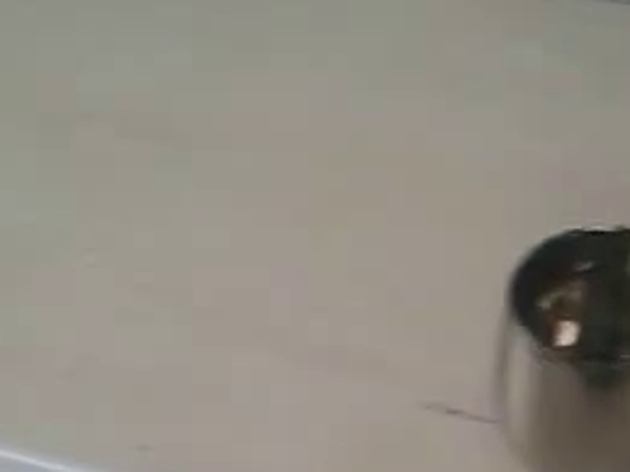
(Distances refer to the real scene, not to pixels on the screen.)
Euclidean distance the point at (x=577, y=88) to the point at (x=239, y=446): 26.4 centimeters.
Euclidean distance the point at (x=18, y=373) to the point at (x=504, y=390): 20.6 centimeters.
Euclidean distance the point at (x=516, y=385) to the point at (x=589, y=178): 17.2 centimeters.
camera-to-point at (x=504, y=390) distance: 41.2 centimeters.
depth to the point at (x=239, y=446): 45.3 centimeters.
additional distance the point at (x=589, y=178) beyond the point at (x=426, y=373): 7.7 centimeters.
